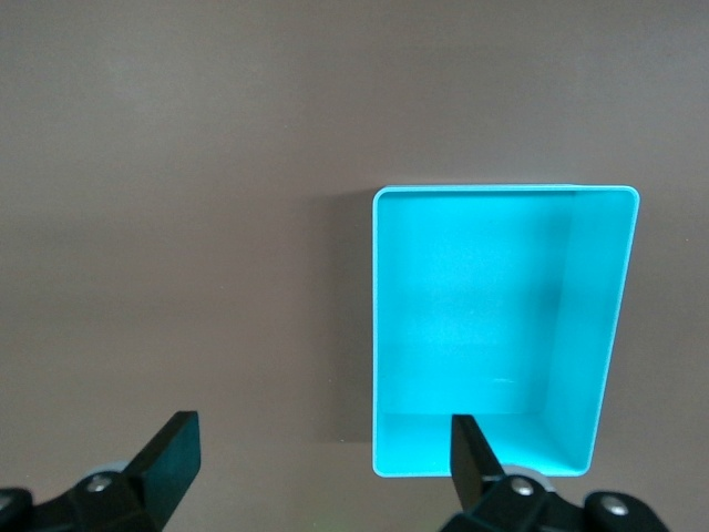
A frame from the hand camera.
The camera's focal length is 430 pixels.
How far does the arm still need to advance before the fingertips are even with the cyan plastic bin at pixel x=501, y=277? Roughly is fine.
Something like 14in.
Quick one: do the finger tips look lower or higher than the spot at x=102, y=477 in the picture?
In the picture, the finger tips appear higher than the spot at x=102, y=477.
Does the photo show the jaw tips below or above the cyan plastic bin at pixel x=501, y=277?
The jaw tips appear below the cyan plastic bin at pixel x=501, y=277 in the photo.
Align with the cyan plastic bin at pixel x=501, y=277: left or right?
Easy: right.
